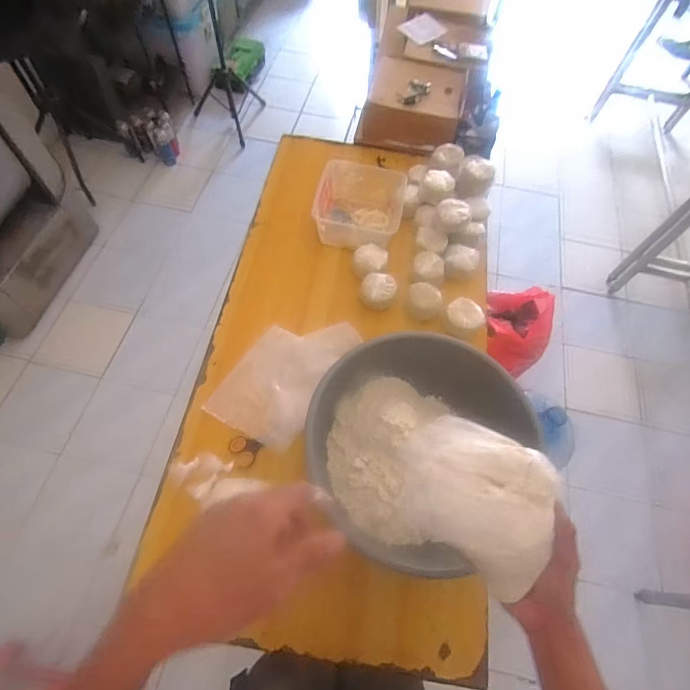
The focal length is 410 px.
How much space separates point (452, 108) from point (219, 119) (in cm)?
173.7

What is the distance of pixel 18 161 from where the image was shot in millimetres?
1511

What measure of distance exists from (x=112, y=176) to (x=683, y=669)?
10.486 feet

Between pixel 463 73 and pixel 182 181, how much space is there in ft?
4.754

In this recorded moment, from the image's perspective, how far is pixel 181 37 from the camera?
224.4 centimetres

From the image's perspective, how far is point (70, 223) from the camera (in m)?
1.784

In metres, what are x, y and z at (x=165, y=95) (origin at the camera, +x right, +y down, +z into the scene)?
(-1.004, -1.399, 2.299)

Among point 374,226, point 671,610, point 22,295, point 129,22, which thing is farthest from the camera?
point 129,22

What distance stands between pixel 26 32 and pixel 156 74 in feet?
2.038

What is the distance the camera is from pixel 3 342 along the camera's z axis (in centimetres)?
165.0

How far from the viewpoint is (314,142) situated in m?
1.149

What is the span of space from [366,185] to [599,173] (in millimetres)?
1802

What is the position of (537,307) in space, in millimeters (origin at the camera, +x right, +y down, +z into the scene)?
(713, -139, 1520)

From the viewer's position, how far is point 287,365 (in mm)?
849

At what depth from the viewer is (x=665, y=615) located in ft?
4.348

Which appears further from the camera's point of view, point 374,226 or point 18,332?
point 18,332

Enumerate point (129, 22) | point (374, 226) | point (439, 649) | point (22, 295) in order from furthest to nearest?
1. point (129, 22)
2. point (22, 295)
3. point (374, 226)
4. point (439, 649)

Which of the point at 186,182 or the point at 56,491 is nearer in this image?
the point at 56,491

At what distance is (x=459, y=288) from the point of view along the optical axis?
99.0cm

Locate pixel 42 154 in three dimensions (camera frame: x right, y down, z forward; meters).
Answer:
(-1.176, -0.740, 1.592)

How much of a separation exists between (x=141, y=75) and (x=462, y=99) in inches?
74.63

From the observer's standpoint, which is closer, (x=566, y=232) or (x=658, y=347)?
(x=658, y=347)

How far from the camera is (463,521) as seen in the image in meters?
0.409
